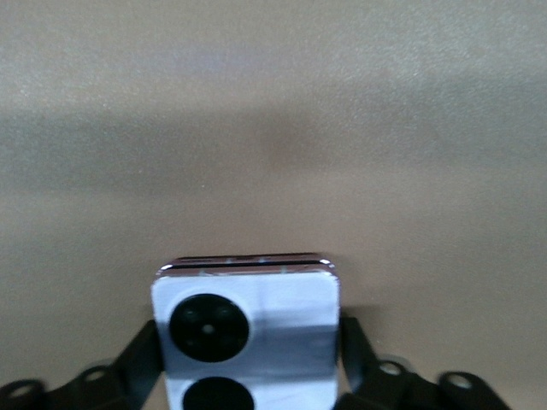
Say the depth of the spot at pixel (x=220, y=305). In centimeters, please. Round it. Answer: About 13 centimetres
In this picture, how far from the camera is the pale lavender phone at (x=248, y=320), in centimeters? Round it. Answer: About 13 centimetres
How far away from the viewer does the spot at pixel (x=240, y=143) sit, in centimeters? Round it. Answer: About 13 centimetres
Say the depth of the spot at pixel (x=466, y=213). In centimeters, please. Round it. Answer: About 14 centimetres
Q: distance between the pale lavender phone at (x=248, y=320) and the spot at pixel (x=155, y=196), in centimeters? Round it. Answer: About 6 centimetres
